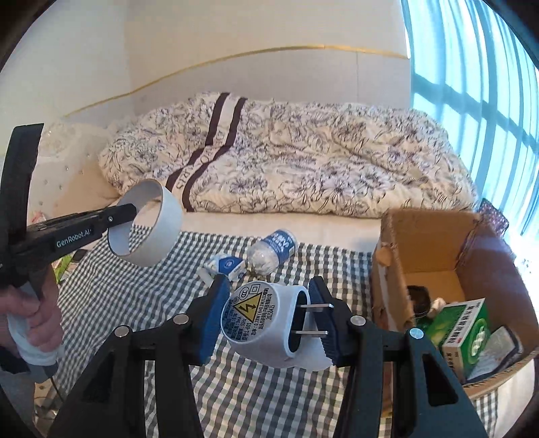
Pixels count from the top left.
Input: Work out how long the crushed bottle is. Answer in cm. Reply in plain English.
Output: Probably 10.1 cm.
Input: Measure the width of the crushed bottle from the image. Answer in cm. Reply in plain English.
Output: Maybe 5.9 cm.
Input: Could you check which is nearer to the camera, the small blue-white pack or the open cardboard box? Reply in plain English.
Output: The open cardboard box, it seems.
Input: Which is at less depth: the white plug or the crushed bottle? Reply in plain English.
Output: The white plug is in front.
Input: Estimate the real-world distance between the open cardboard box near (424, 236) and the white plug near (266, 320). Answer in cm. Reply in plain English.
Output: About 31.8 cm apart.
